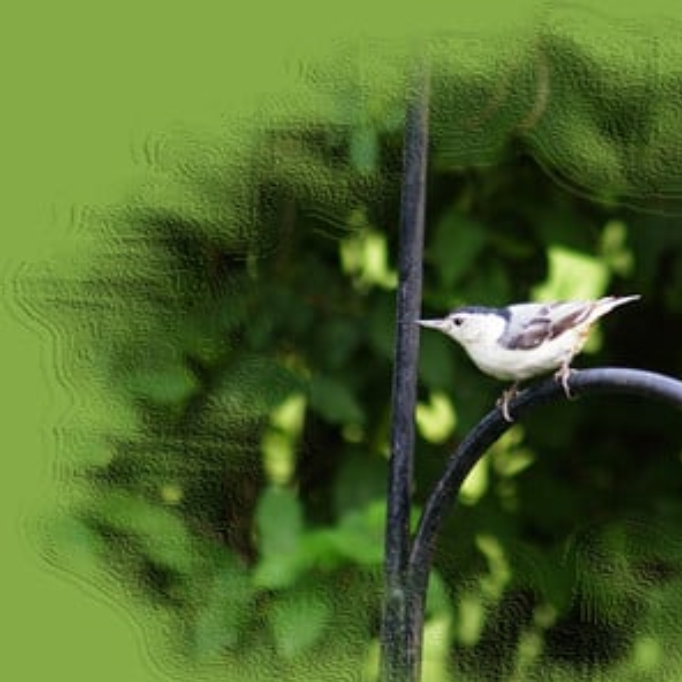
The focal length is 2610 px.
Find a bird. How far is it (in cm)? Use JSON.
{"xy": [526, 337], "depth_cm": 162.6}
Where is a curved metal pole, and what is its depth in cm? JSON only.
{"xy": [657, 392], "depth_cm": 150.9}
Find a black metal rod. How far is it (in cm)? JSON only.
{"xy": [404, 408], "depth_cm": 160.7}
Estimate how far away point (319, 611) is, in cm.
166.1
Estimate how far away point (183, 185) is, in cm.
164.5
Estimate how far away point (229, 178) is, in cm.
165.8
